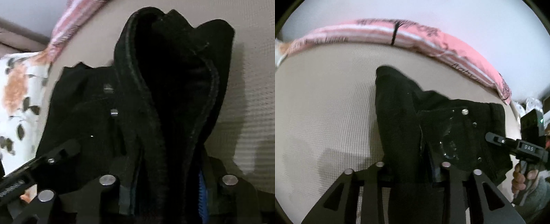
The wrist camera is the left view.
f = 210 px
At what distance from the camera does the floral pillow at (15, 95) appear? [centimetres] Digits only. 64.6
What's the 3D distance the floral pillow at (15, 95) to the spot at pixel (66, 58)? [centimetres] Digits only. 32.1
Compare the depth of the spot at pixel (69, 36) and the spot at pixel (192, 18). Which is farther? spot at pixel (69, 36)
How far into the scene is the spot at pixel (66, 58), counting from the camera? [centimetres] Digits only. 48.2
Please compare the spot at pixel (157, 220) and the spot at pixel (19, 37) and say which is nearer to the camera. spot at pixel (157, 220)
Report the depth value at the spot at pixel (73, 133). [centimetres] Digits only. 21.2
Measure how far the spot at pixel (192, 18) and the spot at pixel (73, 133) are from each other. [centimetres] Digits only. 16.4
